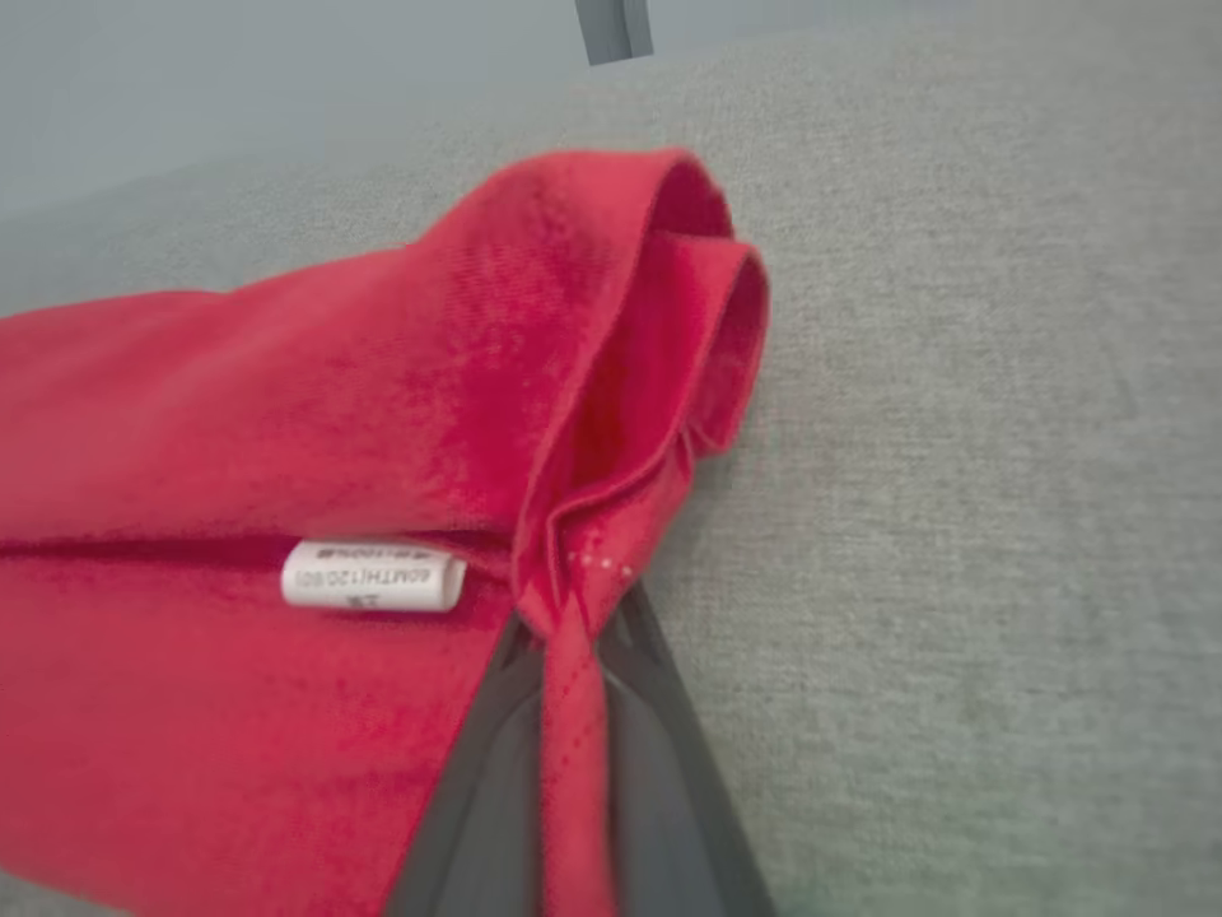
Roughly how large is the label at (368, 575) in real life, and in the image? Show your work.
Physical size ≈ 2.9 cm
Edges: (282, 573), (463, 578)
Apparent size = √((463 - 282)² + (578 - 573)²) = 181 px
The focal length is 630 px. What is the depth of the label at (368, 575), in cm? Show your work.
Depth = focal length · physical size / apparent size = 630 · 2.9 / 181 = 10.1 cm
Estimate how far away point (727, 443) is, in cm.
10.6
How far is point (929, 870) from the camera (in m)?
0.075
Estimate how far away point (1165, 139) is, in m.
0.136
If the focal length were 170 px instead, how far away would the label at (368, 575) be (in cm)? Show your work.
Depth = focal length · physical size / apparent size = 170 · 2.9 / 181 = 2.7 cm
